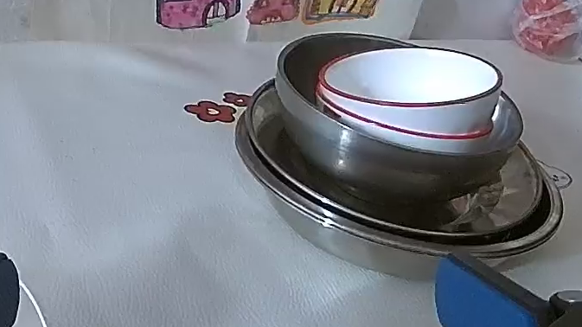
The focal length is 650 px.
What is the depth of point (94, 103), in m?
0.385
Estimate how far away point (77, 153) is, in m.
0.328
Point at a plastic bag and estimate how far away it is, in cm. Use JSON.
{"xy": [567, 9], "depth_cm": 62.7}
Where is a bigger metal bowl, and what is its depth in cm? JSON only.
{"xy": [375, 169], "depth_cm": 27.0}
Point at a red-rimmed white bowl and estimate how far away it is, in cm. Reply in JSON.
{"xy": [385, 79], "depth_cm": 31.0}
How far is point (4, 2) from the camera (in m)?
0.443
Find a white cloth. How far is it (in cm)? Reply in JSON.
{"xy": [188, 313], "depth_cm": 22.5}
